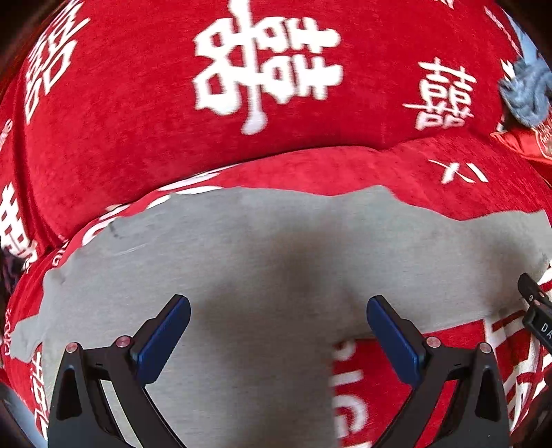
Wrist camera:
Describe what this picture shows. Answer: A gray long-sleeved top is spread out on a red sofa covered in white character-like patterns, with black gripper fingers reaching in from the bottom and right edges.
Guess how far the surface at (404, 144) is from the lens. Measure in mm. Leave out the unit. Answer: 312
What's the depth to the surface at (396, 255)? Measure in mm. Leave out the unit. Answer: 154
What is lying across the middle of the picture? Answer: It is a gray long-sleeved garment, laid out with its sleeves spread.
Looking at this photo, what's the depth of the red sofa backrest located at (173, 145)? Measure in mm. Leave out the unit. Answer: 251
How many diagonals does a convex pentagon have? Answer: A convex pentagon has five diagonals.
